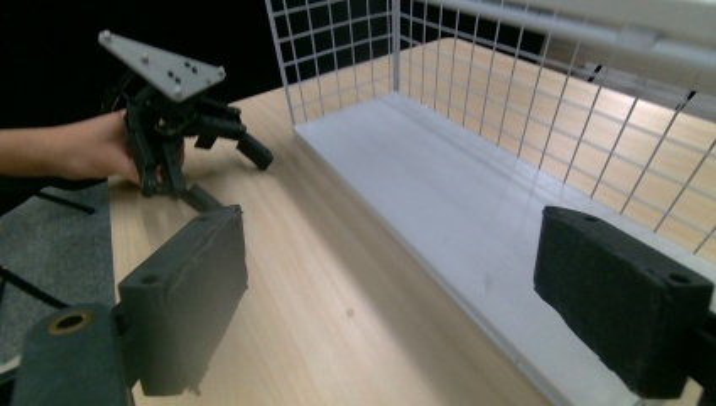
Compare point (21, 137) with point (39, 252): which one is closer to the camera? Point (21, 137) sits closer.
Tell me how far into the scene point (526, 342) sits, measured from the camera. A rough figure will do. About 22 centimeters.
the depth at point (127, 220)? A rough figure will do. The depth is 36 centimeters.
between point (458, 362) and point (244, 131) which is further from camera I think point (244, 131).
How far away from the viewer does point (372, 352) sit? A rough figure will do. Approximately 24 centimeters.
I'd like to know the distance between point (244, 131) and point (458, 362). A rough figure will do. About 30 centimeters apart.
